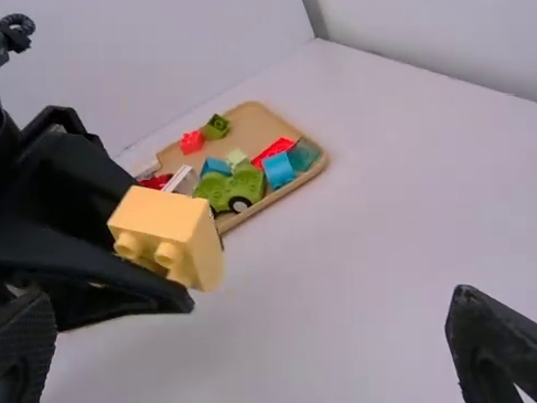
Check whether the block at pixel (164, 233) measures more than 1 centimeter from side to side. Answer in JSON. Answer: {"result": true}
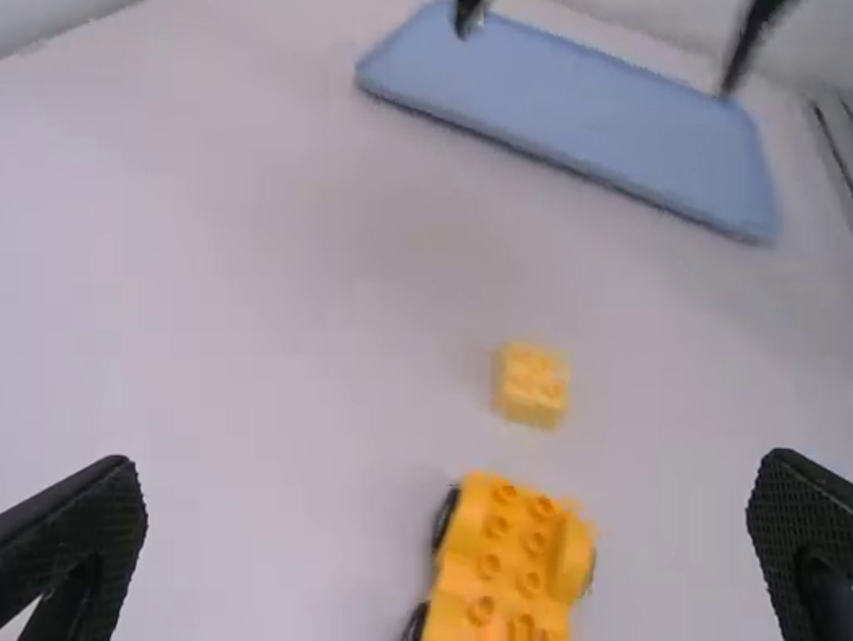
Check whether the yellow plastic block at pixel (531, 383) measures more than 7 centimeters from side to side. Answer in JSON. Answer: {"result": false}
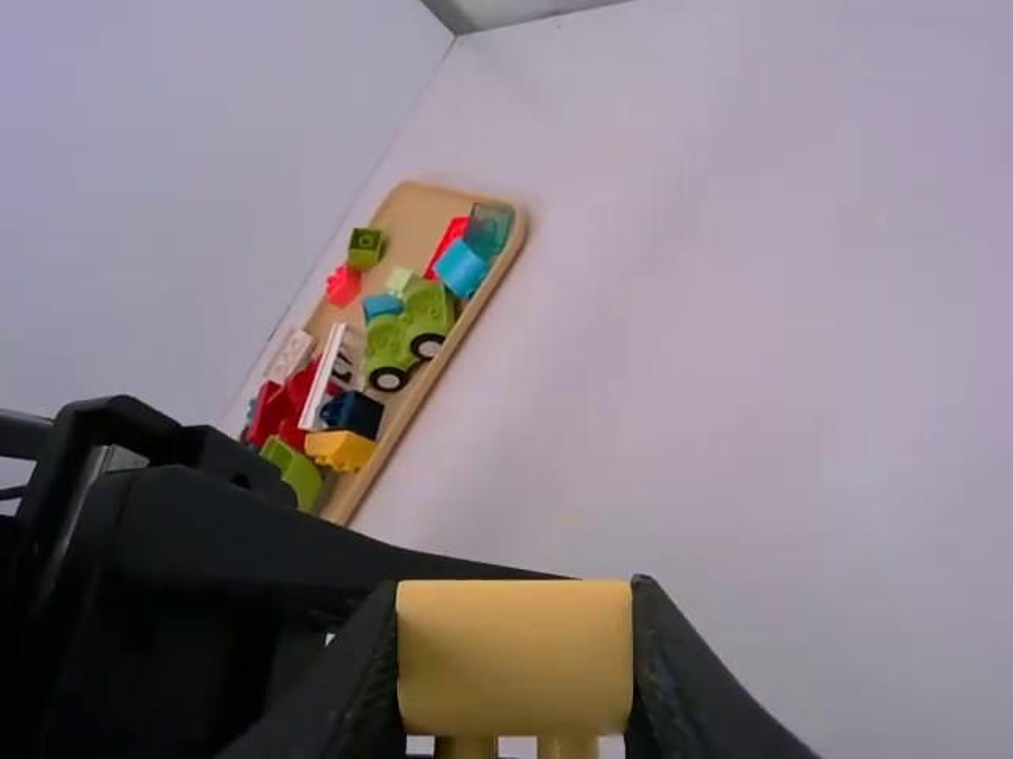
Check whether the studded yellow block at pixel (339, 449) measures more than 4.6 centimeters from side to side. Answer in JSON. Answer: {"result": false}
